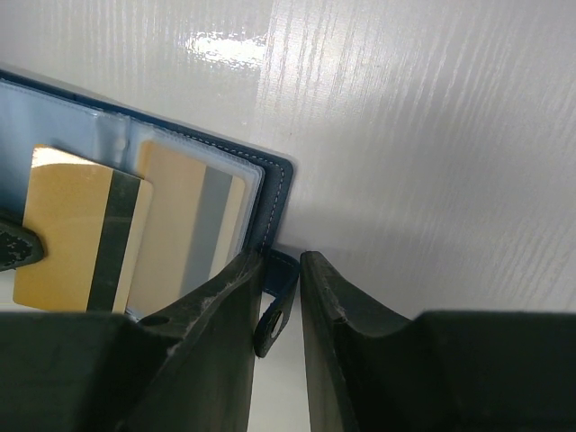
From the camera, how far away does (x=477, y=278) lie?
14.4 centimetres

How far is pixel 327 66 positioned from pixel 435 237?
80 millimetres

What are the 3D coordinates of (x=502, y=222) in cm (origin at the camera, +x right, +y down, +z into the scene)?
(8.5, 0.4, 13.7)

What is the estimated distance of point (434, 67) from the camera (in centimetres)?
12.8

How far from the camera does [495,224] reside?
5.42 inches

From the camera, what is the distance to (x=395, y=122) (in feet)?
0.444

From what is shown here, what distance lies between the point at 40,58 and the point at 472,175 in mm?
192

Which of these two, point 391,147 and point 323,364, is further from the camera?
point 391,147

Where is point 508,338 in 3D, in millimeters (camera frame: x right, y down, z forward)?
(20, 11, 32)

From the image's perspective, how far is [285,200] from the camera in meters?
0.152

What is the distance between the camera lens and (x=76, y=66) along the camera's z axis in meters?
0.156

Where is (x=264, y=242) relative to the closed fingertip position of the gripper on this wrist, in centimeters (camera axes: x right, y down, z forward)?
(-0.7, -0.6, 0.5)

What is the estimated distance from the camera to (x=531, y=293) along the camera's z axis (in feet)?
0.464

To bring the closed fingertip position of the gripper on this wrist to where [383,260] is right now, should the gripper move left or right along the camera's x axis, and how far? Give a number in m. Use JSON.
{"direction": "right", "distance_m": 0.044}

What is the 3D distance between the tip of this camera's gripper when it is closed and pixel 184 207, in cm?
4.6

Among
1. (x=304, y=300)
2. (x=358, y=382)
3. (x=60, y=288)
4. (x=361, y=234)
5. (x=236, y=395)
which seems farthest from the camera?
(x=60, y=288)

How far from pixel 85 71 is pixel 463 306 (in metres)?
0.194

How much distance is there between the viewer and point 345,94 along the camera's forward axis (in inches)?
5.37

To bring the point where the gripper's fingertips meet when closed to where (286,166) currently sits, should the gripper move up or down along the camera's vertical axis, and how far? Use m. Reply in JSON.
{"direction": "up", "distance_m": 0.038}

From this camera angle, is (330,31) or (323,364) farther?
(330,31)

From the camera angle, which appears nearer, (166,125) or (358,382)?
(358,382)

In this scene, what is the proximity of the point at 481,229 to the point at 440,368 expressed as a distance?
0.127m

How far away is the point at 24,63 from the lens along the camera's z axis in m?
0.161

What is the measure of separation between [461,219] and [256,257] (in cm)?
8.2

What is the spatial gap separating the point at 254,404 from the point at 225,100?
15.2 cm

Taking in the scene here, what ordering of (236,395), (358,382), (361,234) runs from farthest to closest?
(361,234)
(236,395)
(358,382)

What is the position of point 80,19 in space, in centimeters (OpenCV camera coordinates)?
(-8.8, -8.3, 15.0)
